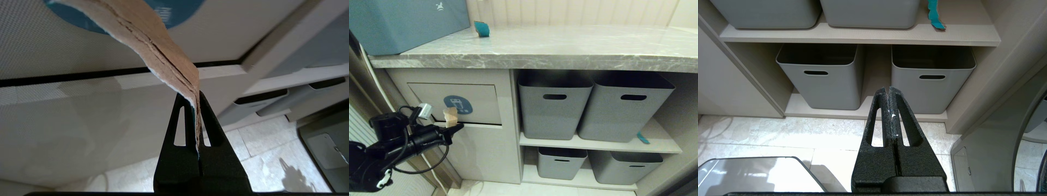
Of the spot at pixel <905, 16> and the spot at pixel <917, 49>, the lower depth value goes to the spot at pixel <905, 16>.
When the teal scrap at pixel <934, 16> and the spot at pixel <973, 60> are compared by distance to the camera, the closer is the teal scrap at pixel <934, 16>.
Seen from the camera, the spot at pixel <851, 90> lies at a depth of 66.8 cm.
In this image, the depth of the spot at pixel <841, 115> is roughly 80.7 cm.
